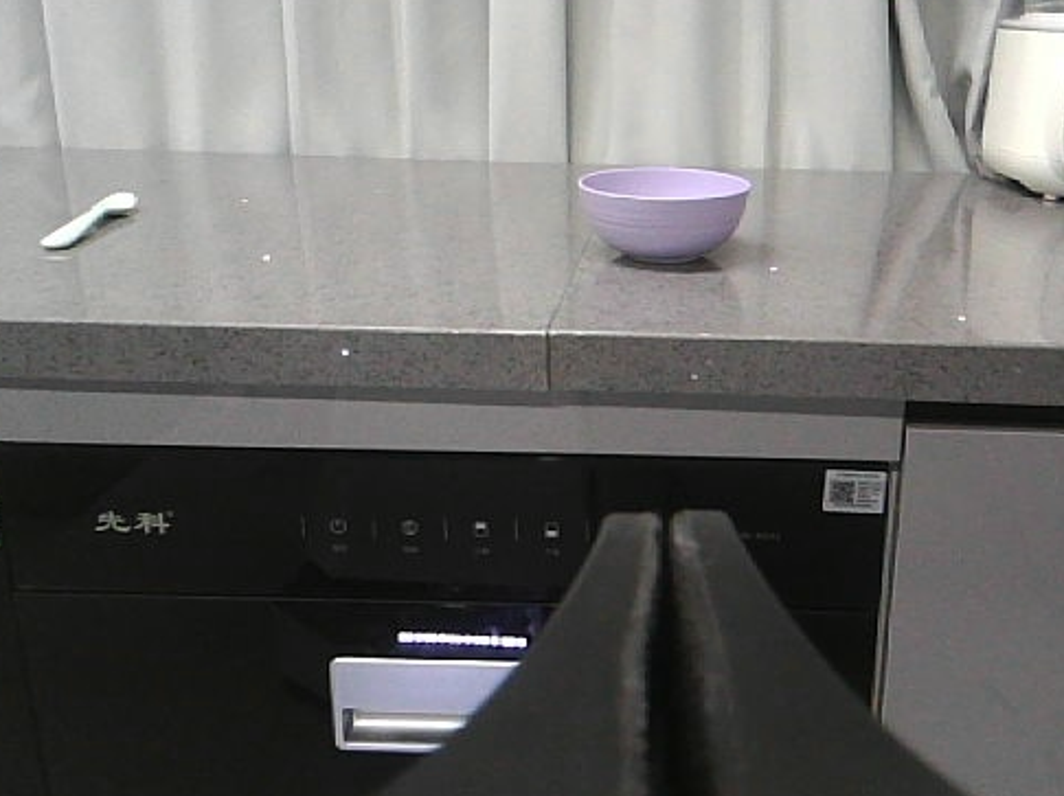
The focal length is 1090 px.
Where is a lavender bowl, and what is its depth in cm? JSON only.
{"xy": [661, 213], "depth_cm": 79.4}
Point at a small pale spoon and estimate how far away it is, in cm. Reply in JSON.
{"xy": [121, 202], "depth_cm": 96.4}
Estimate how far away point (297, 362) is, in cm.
68.6
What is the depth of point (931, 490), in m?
0.721
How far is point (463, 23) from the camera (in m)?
1.263
